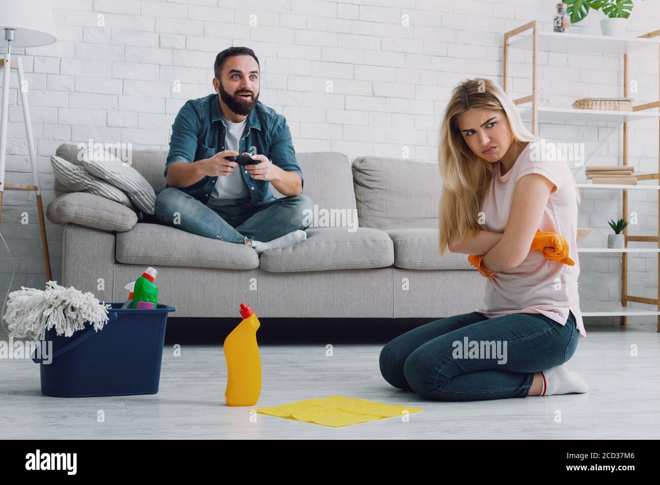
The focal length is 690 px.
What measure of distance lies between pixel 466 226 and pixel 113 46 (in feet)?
7.51

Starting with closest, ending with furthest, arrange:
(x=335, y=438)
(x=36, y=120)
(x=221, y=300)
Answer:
(x=335, y=438)
(x=221, y=300)
(x=36, y=120)

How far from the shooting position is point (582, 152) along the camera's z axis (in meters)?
4.03

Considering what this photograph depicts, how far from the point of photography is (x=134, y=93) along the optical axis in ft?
11.3

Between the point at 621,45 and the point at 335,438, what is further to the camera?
the point at 621,45

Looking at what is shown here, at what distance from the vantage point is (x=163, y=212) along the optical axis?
271 centimetres

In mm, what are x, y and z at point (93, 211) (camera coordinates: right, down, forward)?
(-871, -115, 2539)

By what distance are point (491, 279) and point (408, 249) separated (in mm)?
896

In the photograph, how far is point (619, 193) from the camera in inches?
159

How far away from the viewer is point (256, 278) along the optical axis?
2.69 meters

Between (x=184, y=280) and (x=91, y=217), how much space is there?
0.41 m

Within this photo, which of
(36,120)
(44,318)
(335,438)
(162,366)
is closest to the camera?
(335,438)

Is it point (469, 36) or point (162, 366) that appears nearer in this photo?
point (162, 366)

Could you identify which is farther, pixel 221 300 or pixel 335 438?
pixel 221 300

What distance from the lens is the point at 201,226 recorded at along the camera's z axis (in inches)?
105

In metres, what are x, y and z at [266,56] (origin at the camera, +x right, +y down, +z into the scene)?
(-0.33, -0.97, 3.62)

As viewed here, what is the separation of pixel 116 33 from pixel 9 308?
2.12 meters

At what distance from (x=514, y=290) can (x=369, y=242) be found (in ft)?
3.28

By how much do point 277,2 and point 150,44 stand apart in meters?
0.70

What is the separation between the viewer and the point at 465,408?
1688 mm

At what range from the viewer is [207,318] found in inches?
131

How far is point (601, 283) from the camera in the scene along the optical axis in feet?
13.1

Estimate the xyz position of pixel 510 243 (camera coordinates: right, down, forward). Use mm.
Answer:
(454, 3, 1736)
